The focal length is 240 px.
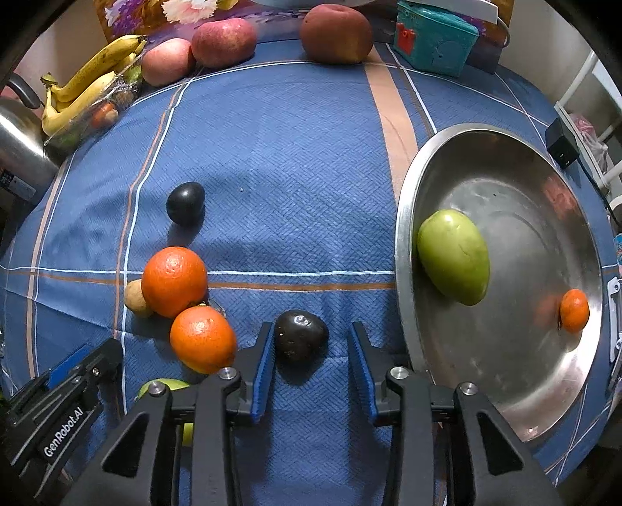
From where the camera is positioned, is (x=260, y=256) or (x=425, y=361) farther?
(x=260, y=256)

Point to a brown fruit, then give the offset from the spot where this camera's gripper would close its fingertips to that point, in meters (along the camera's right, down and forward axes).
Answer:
[134,297], offset (-0.102, -0.019, -0.020)

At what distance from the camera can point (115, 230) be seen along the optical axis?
0.14 meters

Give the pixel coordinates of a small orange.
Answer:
[573,310]

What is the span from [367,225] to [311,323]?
6.2 centimetres

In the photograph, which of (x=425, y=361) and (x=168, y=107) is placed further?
(x=168, y=107)

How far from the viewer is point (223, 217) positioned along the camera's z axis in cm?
13.9

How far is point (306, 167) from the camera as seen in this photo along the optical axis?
140 millimetres

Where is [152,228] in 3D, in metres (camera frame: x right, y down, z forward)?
(-0.111, -0.027, 0.140)

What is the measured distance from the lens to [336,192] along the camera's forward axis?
0.14 m

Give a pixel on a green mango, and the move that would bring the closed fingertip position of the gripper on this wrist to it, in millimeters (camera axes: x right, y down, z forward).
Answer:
[453,256], offset (65, -42, -33)

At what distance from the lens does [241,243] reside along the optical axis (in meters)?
0.13

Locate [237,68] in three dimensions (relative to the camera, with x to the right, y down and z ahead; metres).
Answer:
(-0.077, -0.211, 0.179)

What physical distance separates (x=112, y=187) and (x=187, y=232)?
11.6 cm

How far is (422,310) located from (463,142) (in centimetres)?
11.5

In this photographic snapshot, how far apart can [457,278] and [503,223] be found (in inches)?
3.51

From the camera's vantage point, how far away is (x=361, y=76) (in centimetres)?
16.4

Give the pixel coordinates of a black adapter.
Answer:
[560,141]

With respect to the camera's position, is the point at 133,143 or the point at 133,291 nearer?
the point at 133,291

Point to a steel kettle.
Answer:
(19, 152)

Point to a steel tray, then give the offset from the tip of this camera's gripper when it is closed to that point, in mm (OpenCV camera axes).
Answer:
(404, 249), offset (40, -44, -31)

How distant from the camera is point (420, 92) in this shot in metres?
0.16

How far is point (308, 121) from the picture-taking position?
0.493 feet
